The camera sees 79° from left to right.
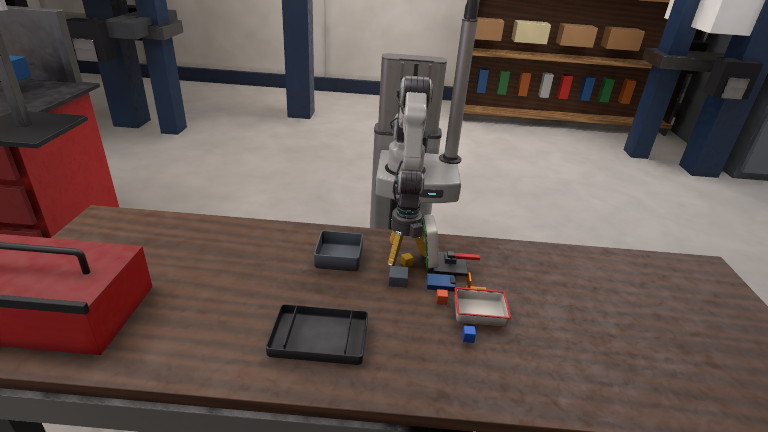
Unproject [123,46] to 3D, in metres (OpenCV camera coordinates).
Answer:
(-2.251, -1.464, 4.065)

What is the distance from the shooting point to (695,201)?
3.765 m

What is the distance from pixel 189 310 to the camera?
1.185m

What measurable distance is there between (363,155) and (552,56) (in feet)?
7.288

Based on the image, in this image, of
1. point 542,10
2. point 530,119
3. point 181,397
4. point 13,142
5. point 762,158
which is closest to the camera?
point 181,397

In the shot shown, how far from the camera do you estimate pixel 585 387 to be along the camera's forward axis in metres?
1.049

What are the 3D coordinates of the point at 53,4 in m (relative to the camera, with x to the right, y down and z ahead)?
(-3.850, -2.464, 5.481)

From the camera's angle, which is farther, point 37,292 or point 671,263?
point 671,263

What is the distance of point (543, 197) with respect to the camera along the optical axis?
12.049ft

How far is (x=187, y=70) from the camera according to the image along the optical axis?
18.796 feet

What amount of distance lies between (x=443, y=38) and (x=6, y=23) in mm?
4191

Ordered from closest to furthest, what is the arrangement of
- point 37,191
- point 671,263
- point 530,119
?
point 671,263 → point 37,191 → point 530,119

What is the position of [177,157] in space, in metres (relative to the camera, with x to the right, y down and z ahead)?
(-1.717, -0.486, 3.912)

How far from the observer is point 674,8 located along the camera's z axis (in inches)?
155.31

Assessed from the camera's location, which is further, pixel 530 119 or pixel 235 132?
pixel 530 119

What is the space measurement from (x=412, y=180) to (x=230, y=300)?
57.2 cm

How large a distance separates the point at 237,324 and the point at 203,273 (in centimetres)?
24.0

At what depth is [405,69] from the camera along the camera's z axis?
1.752 meters

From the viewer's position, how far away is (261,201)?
3368 millimetres

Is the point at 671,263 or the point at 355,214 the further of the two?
the point at 355,214

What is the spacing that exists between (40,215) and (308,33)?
3029 millimetres

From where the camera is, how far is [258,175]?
371.5cm

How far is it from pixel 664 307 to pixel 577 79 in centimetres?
422.0
